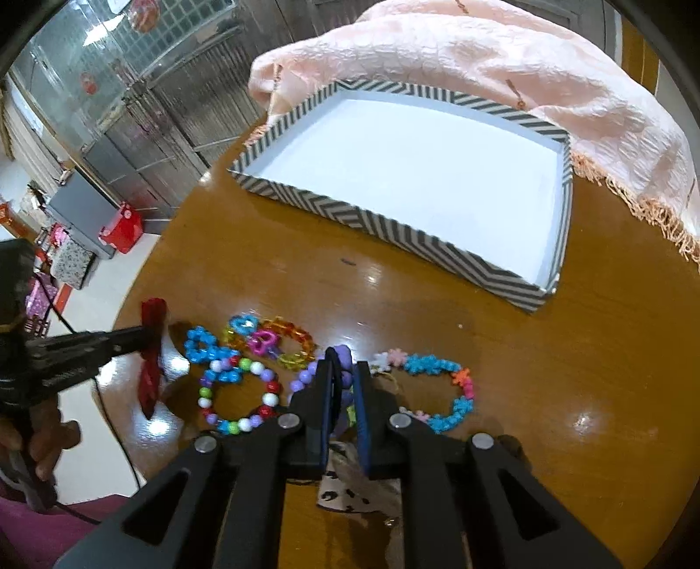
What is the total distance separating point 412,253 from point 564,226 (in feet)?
0.41

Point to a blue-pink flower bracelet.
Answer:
(442,389)

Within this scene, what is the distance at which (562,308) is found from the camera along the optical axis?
0.15 metres

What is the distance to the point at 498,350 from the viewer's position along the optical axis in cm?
15.3

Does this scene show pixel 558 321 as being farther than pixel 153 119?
No

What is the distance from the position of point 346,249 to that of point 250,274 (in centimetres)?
9.1

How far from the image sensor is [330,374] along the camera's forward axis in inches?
4.26

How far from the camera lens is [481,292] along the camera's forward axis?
0.17 metres

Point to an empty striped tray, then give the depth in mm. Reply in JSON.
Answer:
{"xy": [394, 227], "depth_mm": 178}

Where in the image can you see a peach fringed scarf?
(503,70)

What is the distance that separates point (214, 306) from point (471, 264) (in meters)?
0.22

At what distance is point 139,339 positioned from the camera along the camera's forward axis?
0.573 feet

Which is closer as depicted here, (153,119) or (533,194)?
(533,194)

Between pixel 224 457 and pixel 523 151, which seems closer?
pixel 224 457

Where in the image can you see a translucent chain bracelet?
(280, 339)

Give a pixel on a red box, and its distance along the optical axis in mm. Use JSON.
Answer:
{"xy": [120, 227], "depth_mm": 1762}

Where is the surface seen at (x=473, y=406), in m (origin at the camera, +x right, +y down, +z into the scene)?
(0.084, 0.067, 0.143)

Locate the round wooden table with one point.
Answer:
[591,372]

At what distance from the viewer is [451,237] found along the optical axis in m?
0.19

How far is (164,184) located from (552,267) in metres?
1.94

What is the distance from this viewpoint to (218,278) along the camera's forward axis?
0.24 metres

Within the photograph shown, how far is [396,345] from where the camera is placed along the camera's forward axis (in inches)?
6.86

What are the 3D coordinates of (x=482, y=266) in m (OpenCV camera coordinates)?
(0.090, -0.020, 0.149)
